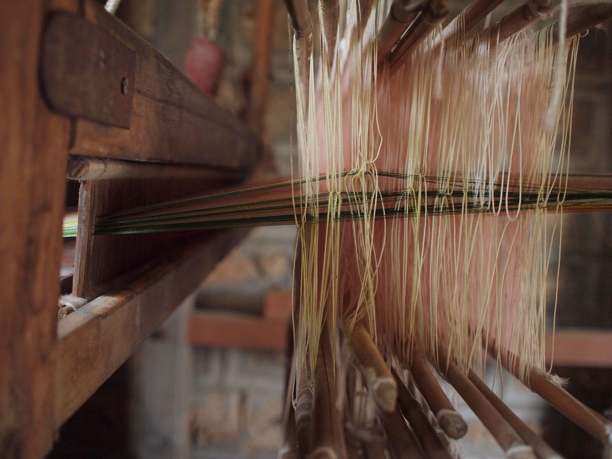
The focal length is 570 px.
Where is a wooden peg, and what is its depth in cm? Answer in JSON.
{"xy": [374, 368], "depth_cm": 53.0}
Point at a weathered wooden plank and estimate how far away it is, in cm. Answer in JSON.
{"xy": [128, 318], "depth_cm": 65.3}
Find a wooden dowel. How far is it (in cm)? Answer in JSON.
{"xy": [133, 169], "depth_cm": 71.9}
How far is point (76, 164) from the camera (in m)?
0.573
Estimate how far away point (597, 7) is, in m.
0.598
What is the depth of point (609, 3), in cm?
59.0
